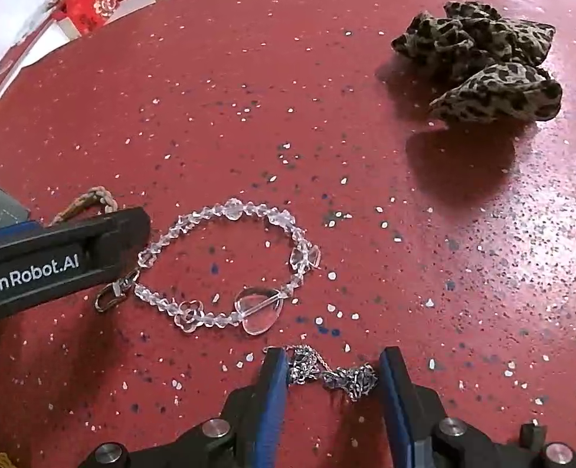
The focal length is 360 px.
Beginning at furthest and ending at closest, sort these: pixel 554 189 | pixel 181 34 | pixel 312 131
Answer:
pixel 181 34 → pixel 312 131 → pixel 554 189

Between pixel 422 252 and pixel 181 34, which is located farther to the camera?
pixel 181 34

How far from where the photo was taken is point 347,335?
0.426 feet

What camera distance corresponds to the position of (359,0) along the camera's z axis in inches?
8.91

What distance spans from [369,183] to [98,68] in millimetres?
282

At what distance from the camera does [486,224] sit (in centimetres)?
13.4

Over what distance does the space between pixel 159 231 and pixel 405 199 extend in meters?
0.117

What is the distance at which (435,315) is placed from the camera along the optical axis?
0.124 metres

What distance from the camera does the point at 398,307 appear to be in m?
0.129

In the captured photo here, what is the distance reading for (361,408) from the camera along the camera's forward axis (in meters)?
0.117

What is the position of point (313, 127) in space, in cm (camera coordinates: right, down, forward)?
(1.2, -5.4, 17.7)

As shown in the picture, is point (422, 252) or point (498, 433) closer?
point (498, 433)

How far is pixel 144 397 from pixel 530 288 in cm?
16.8

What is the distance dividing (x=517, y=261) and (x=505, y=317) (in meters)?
0.024

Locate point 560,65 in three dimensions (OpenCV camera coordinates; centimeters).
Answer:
(16.6, -11.4, 16.3)

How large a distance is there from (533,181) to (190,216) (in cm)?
16.2

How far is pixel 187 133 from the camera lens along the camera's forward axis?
0.654ft

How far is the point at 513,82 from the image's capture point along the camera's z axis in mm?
114

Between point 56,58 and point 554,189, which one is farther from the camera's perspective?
point 56,58

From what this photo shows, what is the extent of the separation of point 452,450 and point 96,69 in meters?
0.366

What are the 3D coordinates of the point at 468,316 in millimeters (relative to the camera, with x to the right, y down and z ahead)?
(67, 30, 121)

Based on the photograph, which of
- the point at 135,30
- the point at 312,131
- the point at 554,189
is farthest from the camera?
the point at 135,30

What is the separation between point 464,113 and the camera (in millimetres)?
129
